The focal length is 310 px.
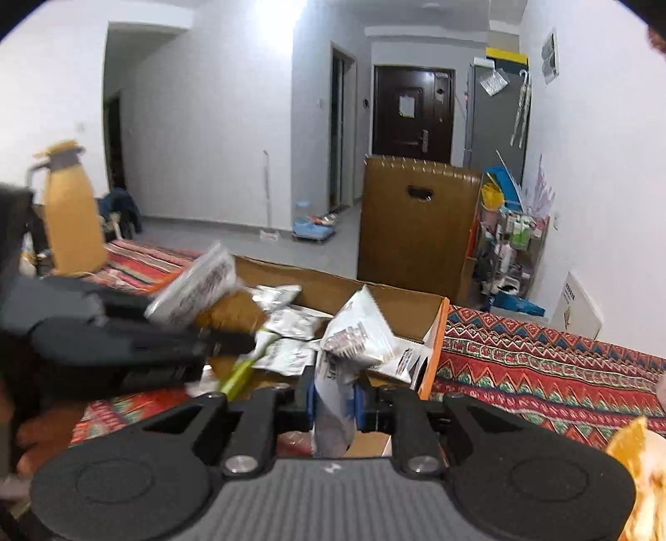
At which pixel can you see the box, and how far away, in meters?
(333, 286), 0.387 meters

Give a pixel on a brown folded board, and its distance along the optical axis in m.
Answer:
[416,220], 0.970 m

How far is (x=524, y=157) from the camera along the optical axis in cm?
209.9

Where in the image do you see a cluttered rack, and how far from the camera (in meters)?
(512, 241), 1.502 meters

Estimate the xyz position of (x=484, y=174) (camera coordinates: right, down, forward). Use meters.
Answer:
(1.234, -1.032, 2.187)

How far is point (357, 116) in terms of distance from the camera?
11.928 feet

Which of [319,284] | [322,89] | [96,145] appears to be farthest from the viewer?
[322,89]

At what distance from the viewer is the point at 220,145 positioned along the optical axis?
2675 mm

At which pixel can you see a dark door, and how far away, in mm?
[411,112], 3748 mm

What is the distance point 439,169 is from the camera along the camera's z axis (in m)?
0.92

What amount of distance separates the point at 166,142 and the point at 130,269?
3.34 meters

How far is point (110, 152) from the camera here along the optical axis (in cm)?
332.7

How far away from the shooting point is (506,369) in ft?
1.07

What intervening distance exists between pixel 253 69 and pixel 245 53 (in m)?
0.23

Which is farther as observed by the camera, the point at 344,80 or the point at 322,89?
the point at 344,80

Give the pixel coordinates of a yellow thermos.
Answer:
(72, 212)

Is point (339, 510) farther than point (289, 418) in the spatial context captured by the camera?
No

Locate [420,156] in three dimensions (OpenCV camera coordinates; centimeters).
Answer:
(124.3, -208.8, 402.8)

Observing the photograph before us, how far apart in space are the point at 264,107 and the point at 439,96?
2.65 meters

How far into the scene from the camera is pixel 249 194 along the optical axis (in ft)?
9.29

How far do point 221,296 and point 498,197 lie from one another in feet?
7.63

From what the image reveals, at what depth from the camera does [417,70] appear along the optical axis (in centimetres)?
337.8
